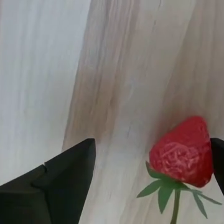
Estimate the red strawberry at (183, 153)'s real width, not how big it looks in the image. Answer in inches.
1.0 inches
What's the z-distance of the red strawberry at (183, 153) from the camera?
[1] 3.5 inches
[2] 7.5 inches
1
